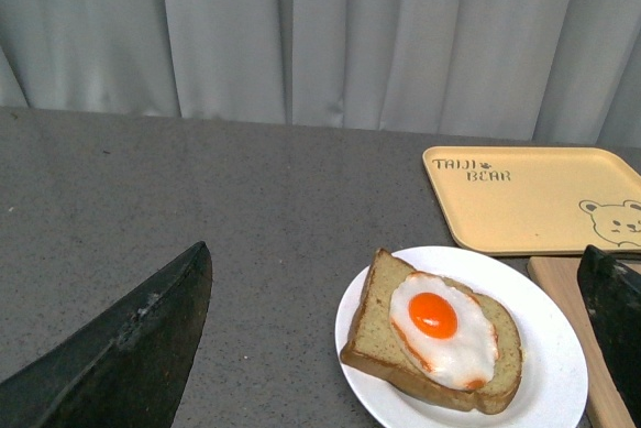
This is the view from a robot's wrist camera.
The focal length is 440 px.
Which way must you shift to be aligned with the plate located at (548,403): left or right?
Right.
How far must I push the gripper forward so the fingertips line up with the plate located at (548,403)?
120 mm along the approach axis.
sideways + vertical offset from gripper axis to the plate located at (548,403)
Move the gripper 138 mm right and 244 mm down.
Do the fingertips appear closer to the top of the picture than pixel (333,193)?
No.
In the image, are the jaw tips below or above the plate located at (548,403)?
The jaw tips appear above the plate located at (548,403) in the image.
